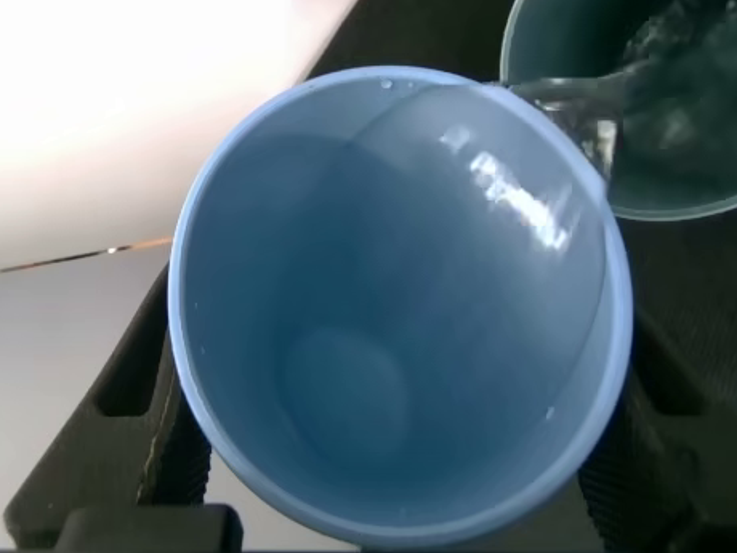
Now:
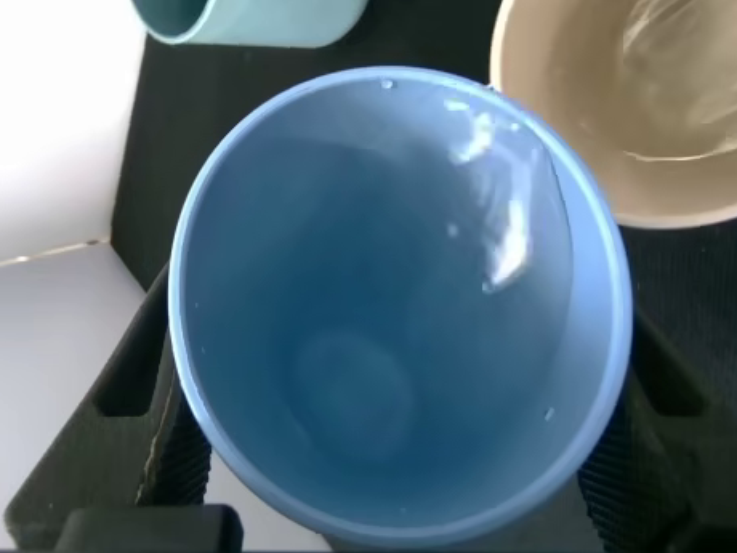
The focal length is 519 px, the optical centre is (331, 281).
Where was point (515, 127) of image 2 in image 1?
moved
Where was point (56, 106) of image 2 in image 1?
[202, 95]
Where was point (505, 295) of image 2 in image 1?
moved
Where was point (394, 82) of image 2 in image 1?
moved
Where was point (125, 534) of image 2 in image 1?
on the gripper
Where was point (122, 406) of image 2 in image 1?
on the gripper
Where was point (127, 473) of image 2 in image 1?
on the gripper
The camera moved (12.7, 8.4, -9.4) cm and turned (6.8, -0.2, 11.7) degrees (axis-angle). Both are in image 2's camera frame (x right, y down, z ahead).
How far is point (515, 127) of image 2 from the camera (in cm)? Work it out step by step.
Match in image 1: it moved, so can't triangulate
Depth ≈ 8.5 cm
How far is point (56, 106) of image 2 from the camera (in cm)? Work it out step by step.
Match in image 1: (202, 95)
Lens distortion: small
Without the rotation = (202, 95) rotated by (-6.8, 0.2, -11.7) degrees = (180, 190)
Disparity in x = 180 - 56 = 124 px
Pixels from centre = 180 - 331 = -151 px
Depth = (focal length * move right - pixels from centre * move ahead) / disparity = (519 * 12.7 - (-151) * (-9.4)) / 124 = (6591.3 - 1419.4) / 124 = 5171.9 / 124 = 41.7 cm
